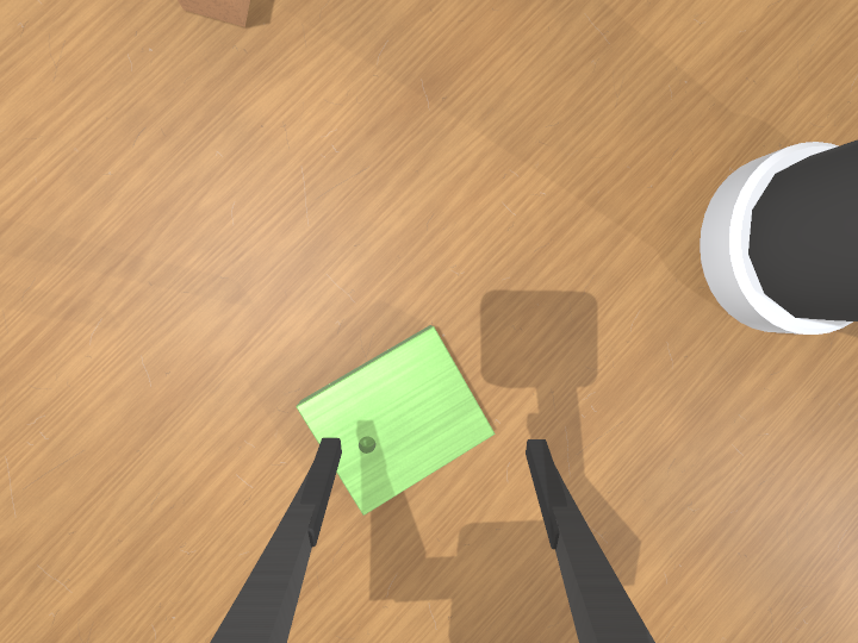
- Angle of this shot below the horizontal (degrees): 82
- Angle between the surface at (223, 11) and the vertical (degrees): 0
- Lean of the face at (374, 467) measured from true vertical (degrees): 90
